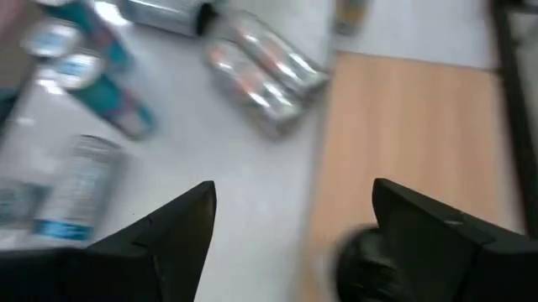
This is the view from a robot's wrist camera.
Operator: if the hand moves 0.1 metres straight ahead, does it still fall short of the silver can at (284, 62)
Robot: Yes
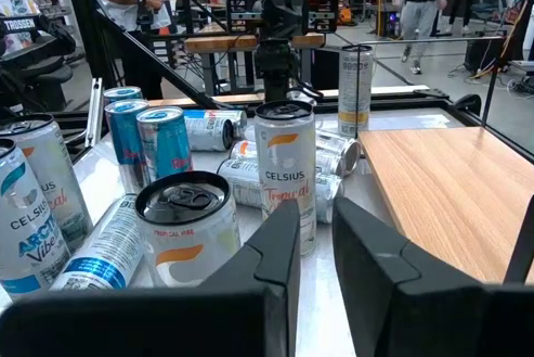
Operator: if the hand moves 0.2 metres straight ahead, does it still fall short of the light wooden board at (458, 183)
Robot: Yes
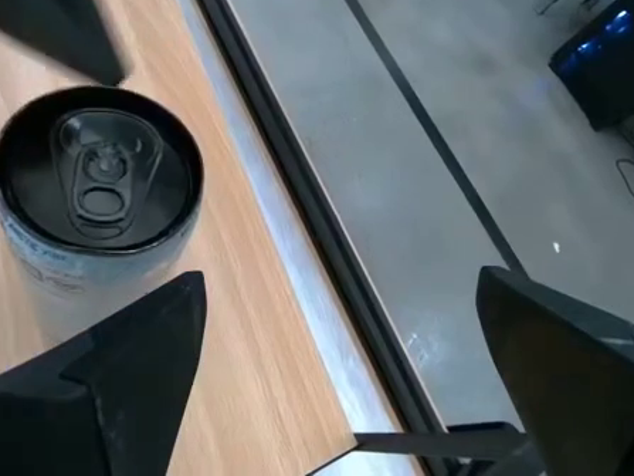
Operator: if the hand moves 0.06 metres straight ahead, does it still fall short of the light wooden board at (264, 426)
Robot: Yes
